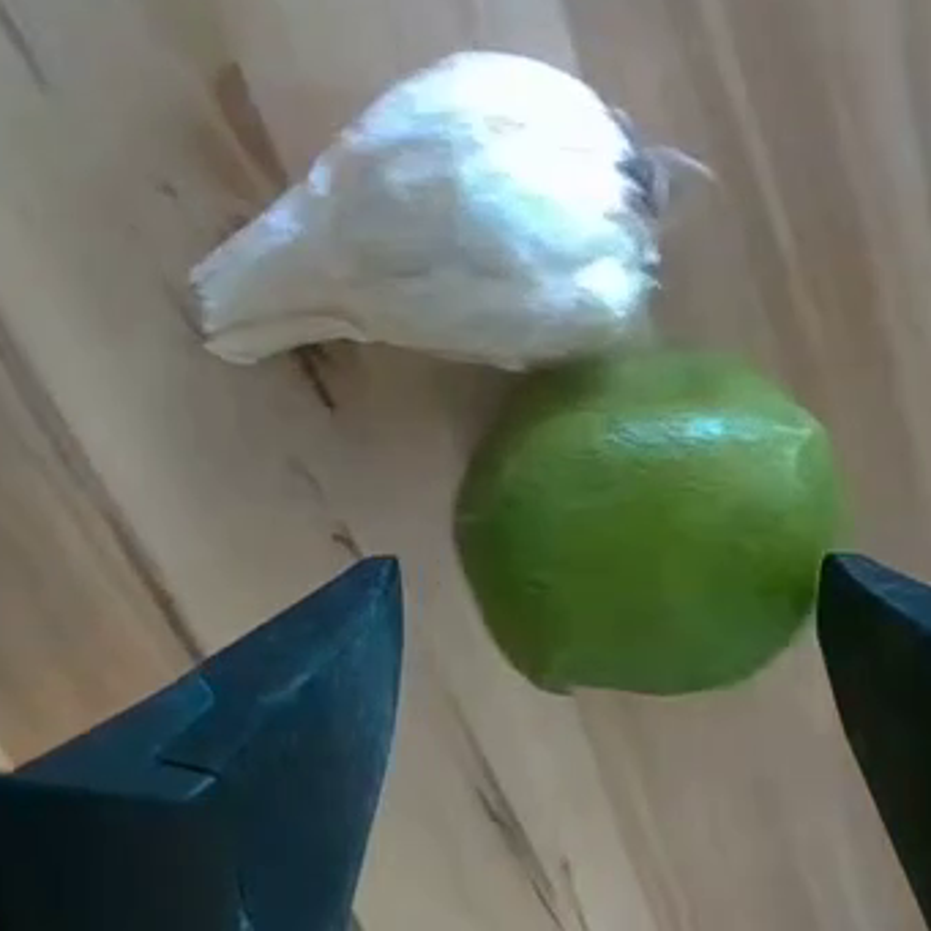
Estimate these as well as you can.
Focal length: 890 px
**Question:** Name the side of the knobbly off-white garlic where the smooth round lime isn't, right or left. Answer in JSON.
**Answer:** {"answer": "left"}

**Question:** If x runs from the photo's left edge rightward, is the knobbly off-white garlic's x minus the smooth round lime's x negative? Answer in JSON.
**Answer:** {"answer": "yes"}

